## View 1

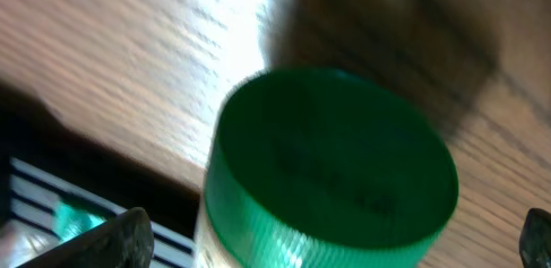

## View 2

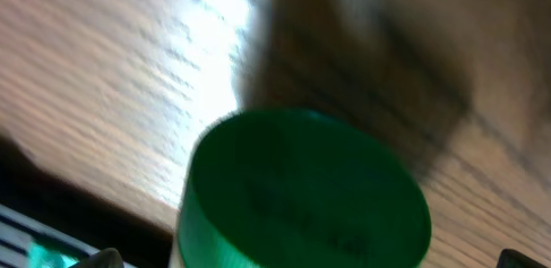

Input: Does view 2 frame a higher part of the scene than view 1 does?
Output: Yes.
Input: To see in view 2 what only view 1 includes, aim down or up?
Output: Down.
